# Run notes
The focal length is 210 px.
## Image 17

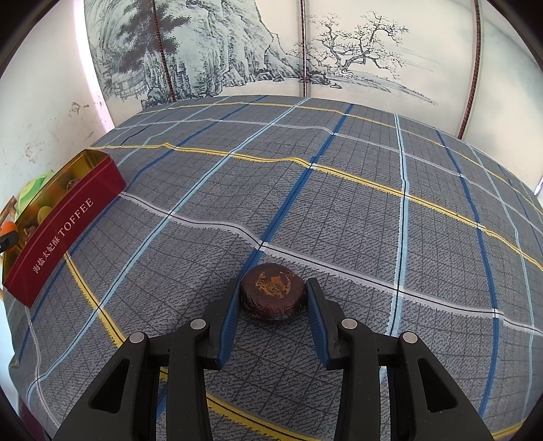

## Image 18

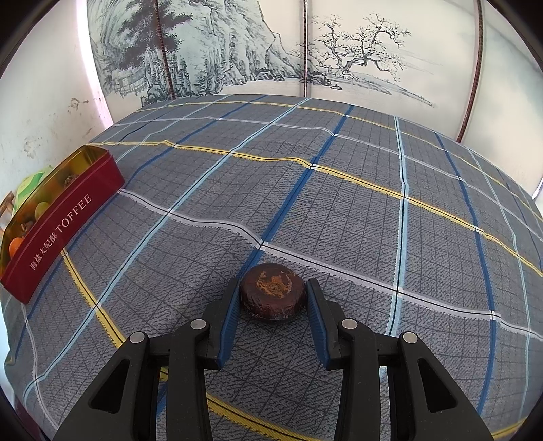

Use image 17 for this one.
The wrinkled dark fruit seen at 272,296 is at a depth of 10.8 cm.
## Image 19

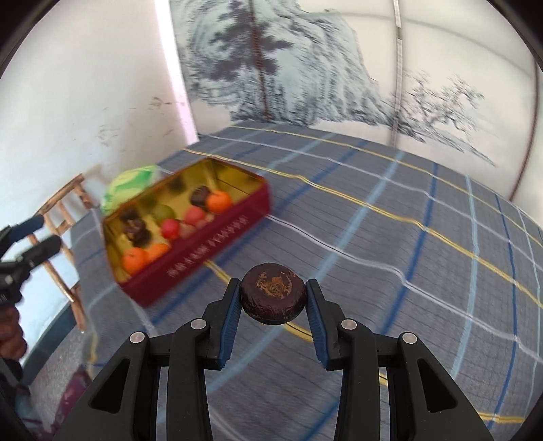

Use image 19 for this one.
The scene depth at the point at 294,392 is 13.7 cm.
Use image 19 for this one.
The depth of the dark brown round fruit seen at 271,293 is 10.9 cm.
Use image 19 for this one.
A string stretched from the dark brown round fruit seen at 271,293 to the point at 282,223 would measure 18.6 cm.
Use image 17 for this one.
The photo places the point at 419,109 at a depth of 39.4 cm.
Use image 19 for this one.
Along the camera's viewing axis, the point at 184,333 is 6.9 cm out.
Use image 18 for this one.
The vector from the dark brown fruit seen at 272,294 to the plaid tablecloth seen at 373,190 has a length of 15.1 cm.
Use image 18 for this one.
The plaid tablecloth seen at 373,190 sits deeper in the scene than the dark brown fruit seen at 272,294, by 8.2 cm.
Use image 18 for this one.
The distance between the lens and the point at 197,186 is 20.2 cm.
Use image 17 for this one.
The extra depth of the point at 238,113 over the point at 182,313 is 23.9 cm.
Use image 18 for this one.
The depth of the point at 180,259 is 14.5 cm.
